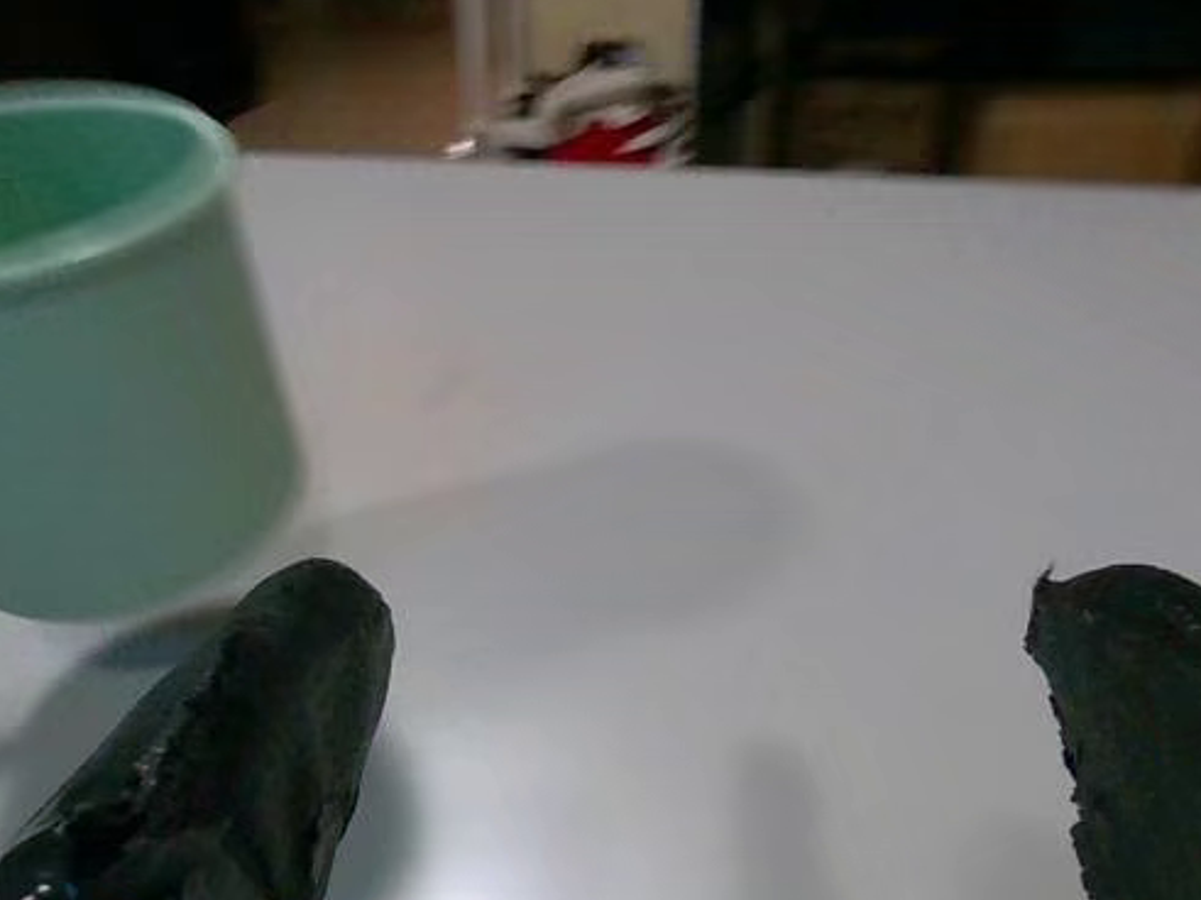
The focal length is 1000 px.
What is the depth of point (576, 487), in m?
0.316
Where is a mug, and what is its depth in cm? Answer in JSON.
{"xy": [62, 348], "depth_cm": 17.5}
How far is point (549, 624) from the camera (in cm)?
26.5
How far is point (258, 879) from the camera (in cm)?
6.9
